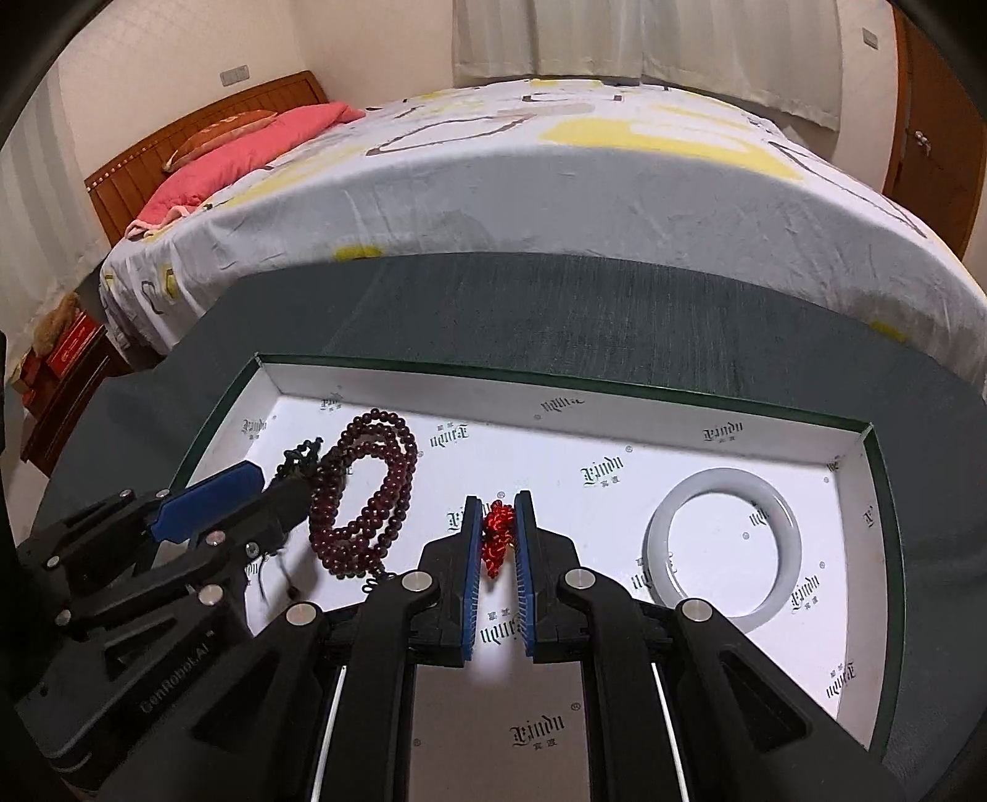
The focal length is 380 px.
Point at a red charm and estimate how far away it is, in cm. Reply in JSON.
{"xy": [498, 524], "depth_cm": 13.2}
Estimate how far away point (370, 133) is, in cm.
59.5
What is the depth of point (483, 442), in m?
0.171
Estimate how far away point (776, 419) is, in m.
0.126
